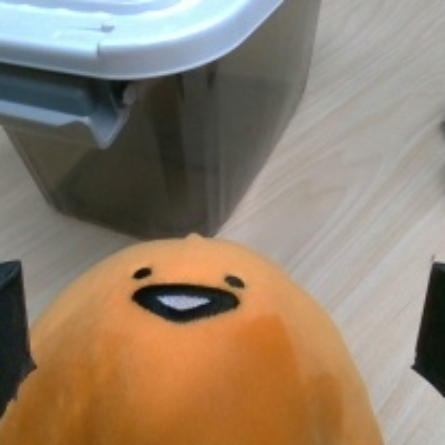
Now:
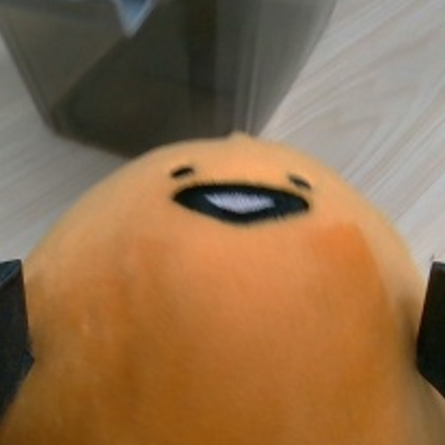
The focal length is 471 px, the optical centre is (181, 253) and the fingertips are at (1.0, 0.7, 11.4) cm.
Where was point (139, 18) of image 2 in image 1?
[112, 134]
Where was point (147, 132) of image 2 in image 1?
[134, 211]
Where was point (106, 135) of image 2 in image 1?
[100, 212]
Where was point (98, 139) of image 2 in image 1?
[92, 216]
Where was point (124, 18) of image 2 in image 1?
[98, 136]
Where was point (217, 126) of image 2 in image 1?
[192, 205]
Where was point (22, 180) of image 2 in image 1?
[28, 255]
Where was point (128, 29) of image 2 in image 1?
[103, 143]
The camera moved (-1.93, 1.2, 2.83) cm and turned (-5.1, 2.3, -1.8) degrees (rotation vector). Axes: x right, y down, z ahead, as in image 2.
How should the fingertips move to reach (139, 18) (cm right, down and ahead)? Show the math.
Match in image 1: (112, 134)
Lens distortion: small
Corrected for the turn = (112, 134) rotated by (5.1, -2.3, 1.8) degrees = (95, 85)
Disparity in y = 85 - 18 = 67 px
Pixels from centre = 85 - 253 = -168 px
Depth = (focal length × move down - pixels from centre × move ahead) / disparity = (471 × 1.2 - (-168) × 2.83) / 67 = (565.2 - (-475.44)) / 67 = 1040.64 / 67 = 15.5 cm
Right of the camera = (x - centre x) × depth / focal length = (139 - 181) × 15.5 / 471 = -1.4 cm
Down from the camera = (y - centre y) × depth / focal length = (18 - 253) × 15.5 / 471 = -7.7 cm
Offset = (right, down, depth) - fingertips = (-1.4, -7.7, 15.5) - (1.0, 0.7, 11.4) = (-2.4, -8.4, 4.1) cm
Is that point where the fingertips would close? no
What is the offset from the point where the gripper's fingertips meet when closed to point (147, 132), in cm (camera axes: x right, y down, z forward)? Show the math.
Match in image 1: (134, 211)
Lens distortion: small
Corrected for the turn = (134, 211) rotated by (5.1, -2.3, 1.8) degrees = (116, 166)
Disparity in y = 166 - 132 = 34 px
Pixels from centre = 166 - 253 = -87 px
Depth = (focal length × move down - pixels from centre × move ahead) / disparity = (471 × 1.2 - (-87) × 2.83) / 34 = (565.2 - (-246.21)) / 34 = 811.41 / 34 = 23.9 cm
Right of the camera = (x - centre x) × depth / focal length = (147 - 181) × 23.9 / 471 = -1.7 cm
Down from the camera = (y - centre y) × depth / focal length = (132 - 253) × 23.9 / 471 = -6.1 cm
Offset = (right, down, depth) - fingertips = (-1.7, -6.1, 23.9) - (1.0, 0.7, 11.4) = (-2.7, -6.8, 12.5) cm
Is that point where the fingertips would close? no
